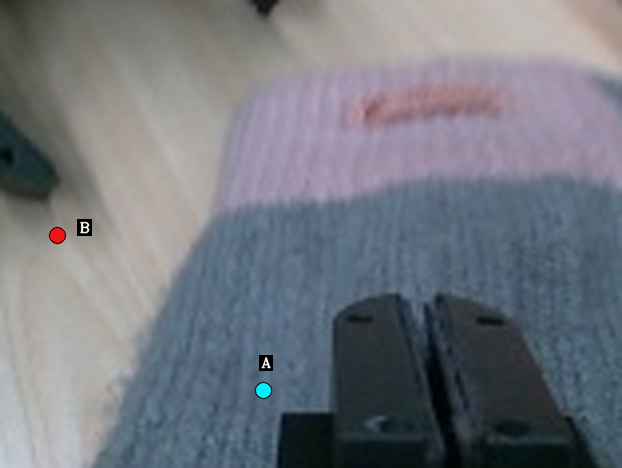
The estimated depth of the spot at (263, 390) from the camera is 12 centimetres.
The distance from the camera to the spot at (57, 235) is 20 centimetres.
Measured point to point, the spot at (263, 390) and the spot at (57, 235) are 10 centimetres apart.
